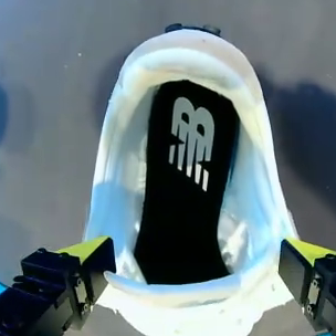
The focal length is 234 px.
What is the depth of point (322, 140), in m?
0.191
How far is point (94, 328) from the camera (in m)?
0.238
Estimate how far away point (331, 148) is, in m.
0.192
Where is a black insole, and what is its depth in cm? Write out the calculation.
Pixel: (184, 180)
Opposite edges: (145, 180), (226, 186)
Span in the image = √((226 − 145)² + (186 − 180)²) = 81 px
Real span ≈ 5.4 cm
Distance from the camera = focal length × real span ÷ span in the image = 234 × 5.4 ÷ 81 = 15.6 cm
